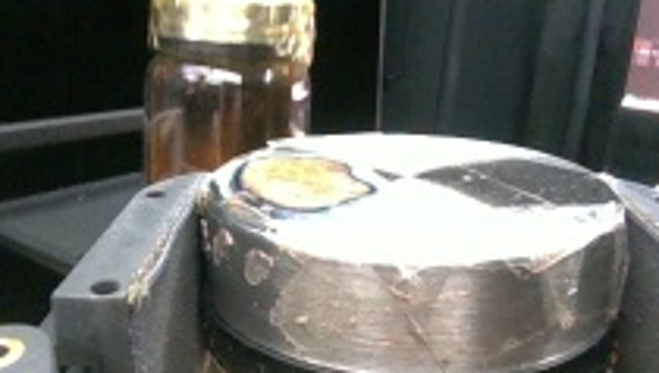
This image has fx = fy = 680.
Which is closer to the camera if you compare the spot at x=346, y=183 and the spot at x=491, y=83? Of the spot at x=346, y=183 and the spot at x=491, y=83, nearest the camera position is the spot at x=346, y=183.
How far is the spot at x=218, y=258 from me, looking through this camera (centimeters)? The distance from the camera to the spot at x=218, y=258 is 8.4 cm.
Do you have the held jar in sight? Yes.
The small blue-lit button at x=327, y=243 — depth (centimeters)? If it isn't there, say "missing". missing
